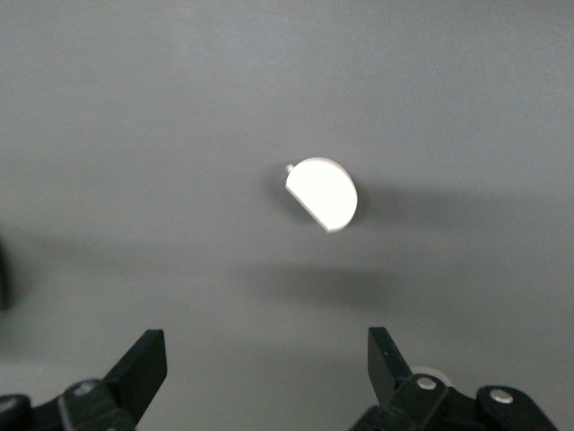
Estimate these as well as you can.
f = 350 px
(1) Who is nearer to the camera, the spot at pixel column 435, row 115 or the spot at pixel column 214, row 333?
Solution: The spot at pixel column 435, row 115.
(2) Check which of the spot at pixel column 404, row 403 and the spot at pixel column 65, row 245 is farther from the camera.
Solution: The spot at pixel column 65, row 245.
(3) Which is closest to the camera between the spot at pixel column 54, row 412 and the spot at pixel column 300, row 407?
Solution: The spot at pixel column 54, row 412.
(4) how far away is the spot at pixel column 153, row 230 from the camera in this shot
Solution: 13.2 inches.
